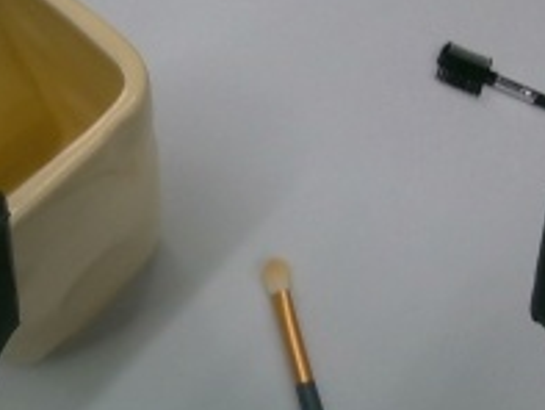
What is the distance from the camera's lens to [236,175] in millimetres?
262

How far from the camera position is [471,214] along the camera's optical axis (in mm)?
271

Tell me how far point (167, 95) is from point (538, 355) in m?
0.19

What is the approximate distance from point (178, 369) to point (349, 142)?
125mm

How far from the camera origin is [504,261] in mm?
263

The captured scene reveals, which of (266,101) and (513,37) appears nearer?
(266,101)

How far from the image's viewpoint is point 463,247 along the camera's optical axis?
0.864 ft

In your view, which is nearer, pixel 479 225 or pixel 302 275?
pixel 302 275

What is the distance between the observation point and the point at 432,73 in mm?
300

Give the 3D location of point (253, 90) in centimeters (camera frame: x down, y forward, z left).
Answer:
(-5.4, 28.2, 1.0)

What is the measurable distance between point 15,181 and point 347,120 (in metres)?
0.15

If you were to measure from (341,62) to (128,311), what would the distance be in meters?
0.16

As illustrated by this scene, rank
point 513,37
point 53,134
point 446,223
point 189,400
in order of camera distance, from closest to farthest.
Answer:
point 189,400 → point 53,134 → point 446,223 → point 513,37

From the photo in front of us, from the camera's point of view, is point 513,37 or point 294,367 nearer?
point 294,367

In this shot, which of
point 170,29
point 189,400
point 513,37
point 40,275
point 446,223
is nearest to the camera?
point 40,275

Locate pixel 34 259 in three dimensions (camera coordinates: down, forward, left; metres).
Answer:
(0.014, 0.146, 0.060)

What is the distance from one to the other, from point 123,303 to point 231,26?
0.15 metres

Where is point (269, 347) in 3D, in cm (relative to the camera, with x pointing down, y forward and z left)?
(5.5, 23.4, 0.2)

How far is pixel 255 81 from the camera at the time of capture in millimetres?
284

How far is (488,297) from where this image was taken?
10.05 inches

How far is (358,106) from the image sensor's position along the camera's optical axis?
0.939ft

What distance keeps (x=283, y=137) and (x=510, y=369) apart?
0.432 ft

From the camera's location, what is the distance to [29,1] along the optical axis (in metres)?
0.16
